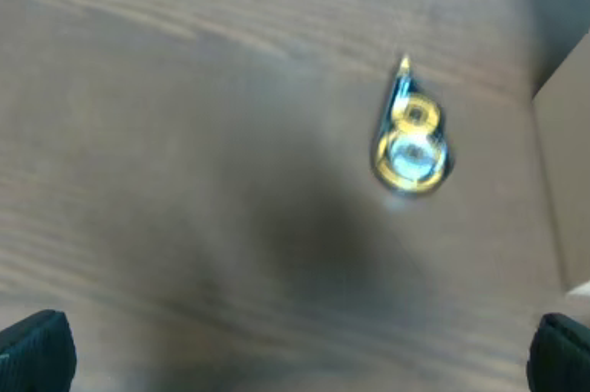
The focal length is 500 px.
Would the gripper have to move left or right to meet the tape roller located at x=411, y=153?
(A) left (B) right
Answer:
B
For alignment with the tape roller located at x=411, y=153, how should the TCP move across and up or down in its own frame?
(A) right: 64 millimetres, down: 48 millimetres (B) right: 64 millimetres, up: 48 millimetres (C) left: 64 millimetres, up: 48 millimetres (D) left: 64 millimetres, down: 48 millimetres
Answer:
A
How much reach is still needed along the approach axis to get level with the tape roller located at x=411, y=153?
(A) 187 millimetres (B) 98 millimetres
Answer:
A
